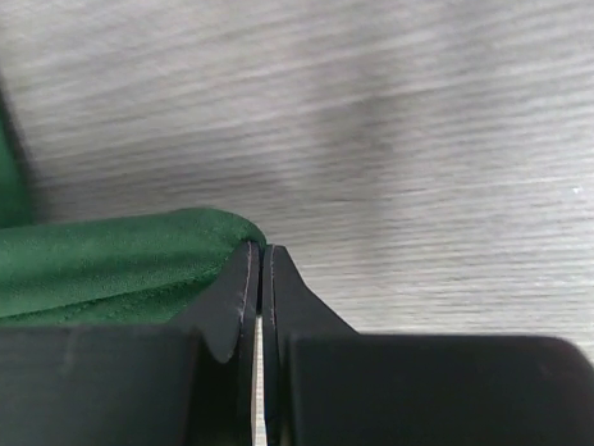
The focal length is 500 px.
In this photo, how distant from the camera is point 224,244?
6.13 inches

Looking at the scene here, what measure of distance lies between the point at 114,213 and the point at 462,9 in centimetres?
14.1

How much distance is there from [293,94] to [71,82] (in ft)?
0.283

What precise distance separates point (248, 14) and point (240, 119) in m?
0.034

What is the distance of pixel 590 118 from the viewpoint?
139 mm

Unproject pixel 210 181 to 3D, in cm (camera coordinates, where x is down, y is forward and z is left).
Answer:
(-1.5, 17.6, 3.1)

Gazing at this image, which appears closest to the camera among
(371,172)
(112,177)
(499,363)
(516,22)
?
(499,363)

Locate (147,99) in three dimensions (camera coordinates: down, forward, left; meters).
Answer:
(-0.044, 0.173, 0.053)

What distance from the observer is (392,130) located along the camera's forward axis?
0.154 metres

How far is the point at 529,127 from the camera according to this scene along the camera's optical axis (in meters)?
0.144

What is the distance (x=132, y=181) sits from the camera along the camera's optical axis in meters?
0.185

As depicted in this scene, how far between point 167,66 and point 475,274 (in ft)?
0.402

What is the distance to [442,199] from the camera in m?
0.157

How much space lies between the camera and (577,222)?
0.148 metres

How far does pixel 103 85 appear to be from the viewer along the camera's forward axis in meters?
0.176

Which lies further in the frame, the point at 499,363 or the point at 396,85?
the point at 396,85

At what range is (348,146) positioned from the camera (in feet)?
0.523

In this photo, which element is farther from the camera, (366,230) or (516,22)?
(366,230)

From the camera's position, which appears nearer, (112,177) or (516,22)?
(516,22)

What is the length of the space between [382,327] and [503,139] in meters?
0.074

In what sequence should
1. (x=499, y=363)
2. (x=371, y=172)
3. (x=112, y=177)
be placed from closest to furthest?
1. (x=499, y=363)
2. (x=371, y=172)
3. (x=112, y=177)

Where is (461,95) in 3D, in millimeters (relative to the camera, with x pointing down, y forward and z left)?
(-37, 146, -48)

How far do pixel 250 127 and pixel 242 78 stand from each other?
0.053ft
